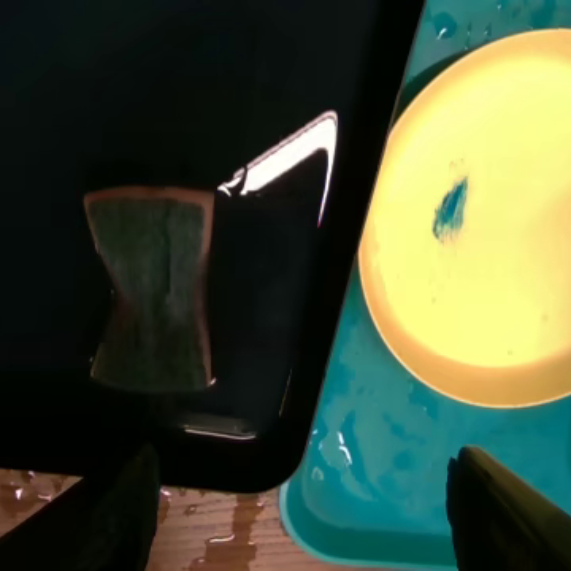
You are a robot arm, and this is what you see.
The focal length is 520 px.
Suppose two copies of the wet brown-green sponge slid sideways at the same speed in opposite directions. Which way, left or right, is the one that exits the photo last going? right
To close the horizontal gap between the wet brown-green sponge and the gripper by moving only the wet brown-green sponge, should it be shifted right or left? right
